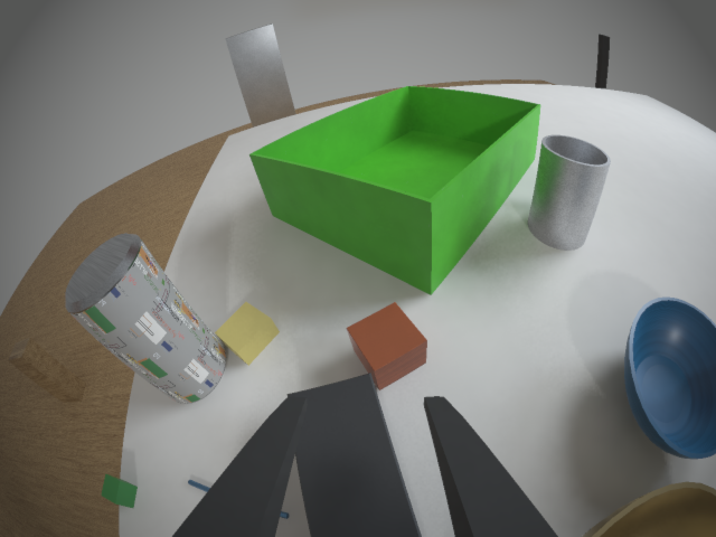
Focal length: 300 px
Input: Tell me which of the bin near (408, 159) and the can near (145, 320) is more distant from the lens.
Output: the bin
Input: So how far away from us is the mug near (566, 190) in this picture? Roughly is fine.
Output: about 8 inches
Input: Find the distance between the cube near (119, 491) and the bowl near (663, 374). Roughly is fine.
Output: about 16 inches
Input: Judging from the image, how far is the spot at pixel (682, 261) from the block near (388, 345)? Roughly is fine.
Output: about 14 inches
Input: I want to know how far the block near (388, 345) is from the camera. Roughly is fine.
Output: about 7 inches
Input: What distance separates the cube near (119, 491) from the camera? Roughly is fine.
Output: about 5 inches
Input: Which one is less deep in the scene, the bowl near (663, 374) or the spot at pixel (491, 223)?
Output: the bowl near (663, 374)
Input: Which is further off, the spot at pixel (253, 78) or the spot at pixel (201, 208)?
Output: the spot at pixel (253, 78)
